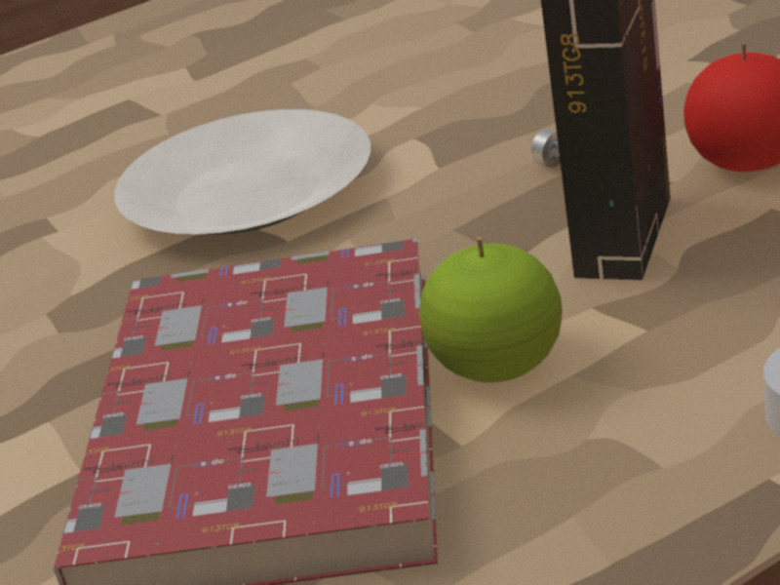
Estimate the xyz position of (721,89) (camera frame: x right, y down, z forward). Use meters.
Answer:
(0.188, -0.116, 0.851)

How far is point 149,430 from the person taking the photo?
71.6 centimetres

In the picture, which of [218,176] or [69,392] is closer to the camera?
[69,392]

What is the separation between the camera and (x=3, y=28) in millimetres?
3471

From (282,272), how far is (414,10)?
440 millimetres

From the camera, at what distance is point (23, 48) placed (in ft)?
4.19

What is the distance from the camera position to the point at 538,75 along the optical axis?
105.2cm

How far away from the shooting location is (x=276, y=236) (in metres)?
0.92

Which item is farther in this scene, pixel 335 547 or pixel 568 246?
pixel 568 246

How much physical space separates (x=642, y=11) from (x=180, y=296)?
290 mm

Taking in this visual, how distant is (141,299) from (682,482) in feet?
1.06

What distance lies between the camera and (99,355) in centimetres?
83.2

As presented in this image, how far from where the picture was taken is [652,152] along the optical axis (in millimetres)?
817

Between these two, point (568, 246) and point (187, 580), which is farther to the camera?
point (568, 246)

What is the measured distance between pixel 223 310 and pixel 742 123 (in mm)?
310

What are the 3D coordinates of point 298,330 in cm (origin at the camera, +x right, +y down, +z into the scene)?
(-4.7, 1.9, 77.1)

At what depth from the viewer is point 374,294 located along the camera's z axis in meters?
0.79
